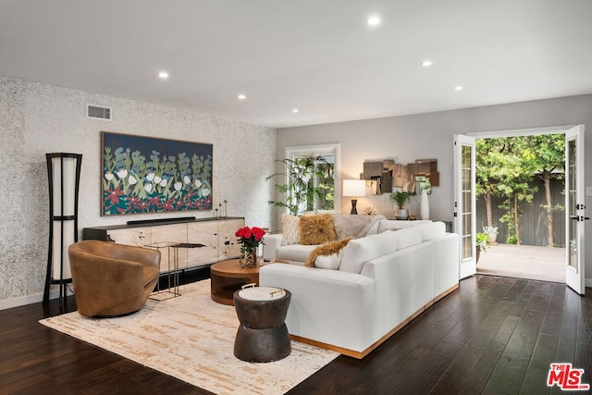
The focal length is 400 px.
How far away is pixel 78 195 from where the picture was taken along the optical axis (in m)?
4.75

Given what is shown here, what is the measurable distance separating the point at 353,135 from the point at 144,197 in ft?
12.0

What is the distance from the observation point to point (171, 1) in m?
2.62

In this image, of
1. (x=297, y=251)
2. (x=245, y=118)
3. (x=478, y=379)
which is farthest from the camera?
(x=245, y=118)

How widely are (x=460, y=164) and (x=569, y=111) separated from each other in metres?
1.50

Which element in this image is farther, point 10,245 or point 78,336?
point 10,245

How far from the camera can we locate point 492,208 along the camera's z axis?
10.0 meters

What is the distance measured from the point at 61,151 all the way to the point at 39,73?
37.4 inches

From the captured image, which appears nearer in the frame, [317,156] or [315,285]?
[315,285]

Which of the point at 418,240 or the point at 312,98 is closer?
the point at 418,240

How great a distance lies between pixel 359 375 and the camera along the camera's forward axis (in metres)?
2.73

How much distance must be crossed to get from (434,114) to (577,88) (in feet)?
6.26

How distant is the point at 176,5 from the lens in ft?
8.77

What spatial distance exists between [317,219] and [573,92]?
3674mm

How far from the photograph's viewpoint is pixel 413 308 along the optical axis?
3.93m

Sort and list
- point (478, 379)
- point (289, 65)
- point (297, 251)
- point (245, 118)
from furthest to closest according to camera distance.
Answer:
point (245, 118) → point (297, 251) → point (289, 65) → point (478, 379)

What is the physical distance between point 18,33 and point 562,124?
6.17 m

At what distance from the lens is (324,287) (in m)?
3.13

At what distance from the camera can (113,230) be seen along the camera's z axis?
16.0 feet

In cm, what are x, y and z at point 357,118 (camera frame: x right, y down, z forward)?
(107, -137, 700)

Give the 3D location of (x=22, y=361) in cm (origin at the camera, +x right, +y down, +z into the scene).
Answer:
(-203, 121, 298)

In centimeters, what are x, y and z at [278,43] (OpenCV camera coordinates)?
(-14, -129, 339)

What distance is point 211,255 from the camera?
20.0 feet
